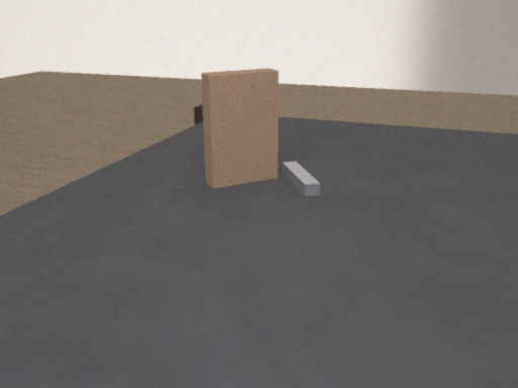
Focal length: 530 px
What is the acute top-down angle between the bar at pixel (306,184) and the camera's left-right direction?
76 degrees.

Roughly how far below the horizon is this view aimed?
20 degrees.

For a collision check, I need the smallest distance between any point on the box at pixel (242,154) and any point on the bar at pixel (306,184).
11 mm.

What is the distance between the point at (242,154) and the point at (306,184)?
79 mm.

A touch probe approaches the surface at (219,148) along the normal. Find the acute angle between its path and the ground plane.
0 degrees.

